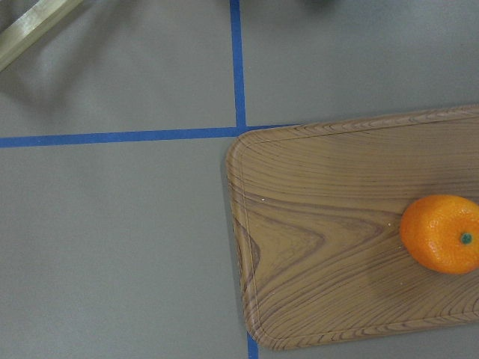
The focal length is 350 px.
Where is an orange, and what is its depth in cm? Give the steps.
Position in the image: (441, 232)
Opposite edges: (438, 194), (438, 272)
Size in the image = 272 − 194 = 78 px
Physical size ≈ 6.9 cm
Distance from the camera = focal length × physical size ÷ size in the image = 350 × 6.9 ÷ 78 = 31.0 cm
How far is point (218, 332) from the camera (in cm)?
34.6
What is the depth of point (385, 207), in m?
0.346
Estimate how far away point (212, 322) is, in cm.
34.6
